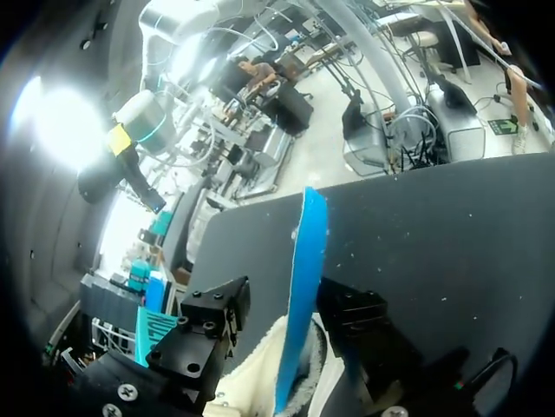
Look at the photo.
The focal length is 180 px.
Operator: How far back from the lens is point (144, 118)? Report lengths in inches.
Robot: 11.1 inches
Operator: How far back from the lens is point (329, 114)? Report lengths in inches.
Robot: 69.7 inches
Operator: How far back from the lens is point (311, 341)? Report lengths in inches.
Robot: 4.8 inches
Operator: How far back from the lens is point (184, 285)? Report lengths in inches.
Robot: 42.1 inches
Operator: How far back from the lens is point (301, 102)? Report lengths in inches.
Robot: 75.9 inches
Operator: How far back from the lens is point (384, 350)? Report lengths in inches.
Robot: 1.9 inches
